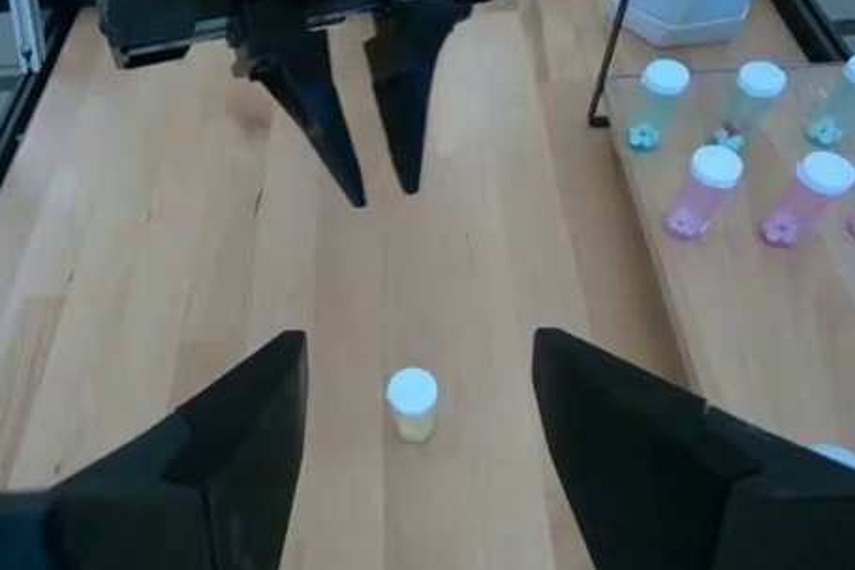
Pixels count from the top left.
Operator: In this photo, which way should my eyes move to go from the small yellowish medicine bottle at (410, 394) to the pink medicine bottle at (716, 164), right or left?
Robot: right
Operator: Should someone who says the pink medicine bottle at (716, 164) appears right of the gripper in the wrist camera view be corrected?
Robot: no
